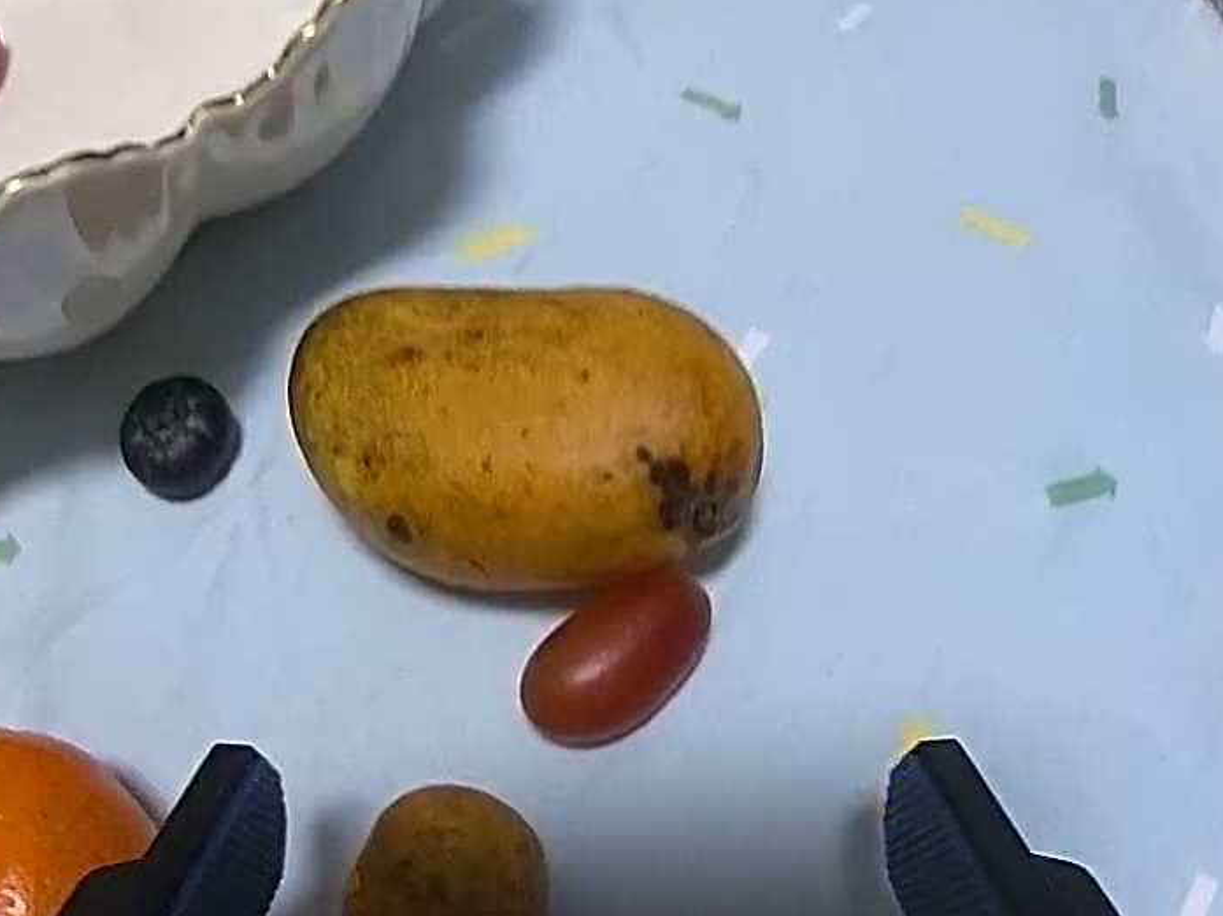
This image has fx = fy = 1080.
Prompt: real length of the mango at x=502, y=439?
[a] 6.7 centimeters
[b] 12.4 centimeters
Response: [a] 6.7 centimeters

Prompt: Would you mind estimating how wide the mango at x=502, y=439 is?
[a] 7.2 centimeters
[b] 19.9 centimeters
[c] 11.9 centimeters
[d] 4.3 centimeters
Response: [d] 4.3 centimeters

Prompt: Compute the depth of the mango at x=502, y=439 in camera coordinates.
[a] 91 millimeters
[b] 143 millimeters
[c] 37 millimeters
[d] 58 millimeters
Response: [b] 143 millimeters

